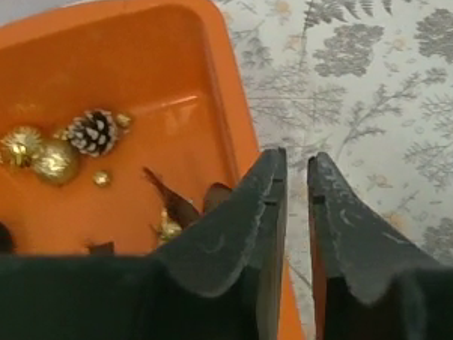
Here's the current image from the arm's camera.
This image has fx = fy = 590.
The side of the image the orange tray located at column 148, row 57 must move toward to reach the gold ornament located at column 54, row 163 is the left.
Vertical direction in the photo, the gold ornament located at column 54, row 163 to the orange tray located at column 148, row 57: up.
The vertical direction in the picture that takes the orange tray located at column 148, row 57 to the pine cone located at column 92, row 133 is down.
